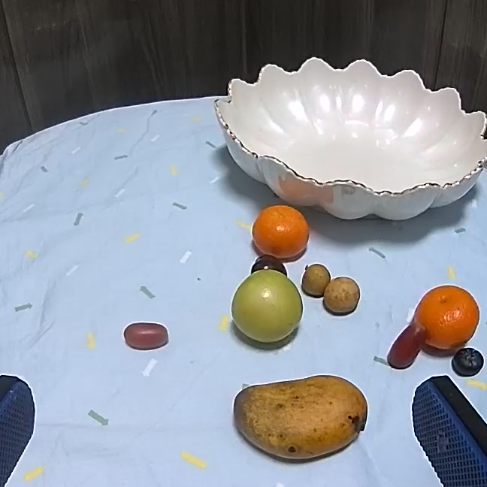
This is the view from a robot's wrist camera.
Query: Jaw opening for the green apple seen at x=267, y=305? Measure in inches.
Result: Approx. 1.8 inches.
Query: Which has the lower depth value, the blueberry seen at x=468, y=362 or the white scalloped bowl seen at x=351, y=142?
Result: The blueberry.
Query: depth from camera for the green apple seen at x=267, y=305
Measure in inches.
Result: Approx. 11.5 inches.
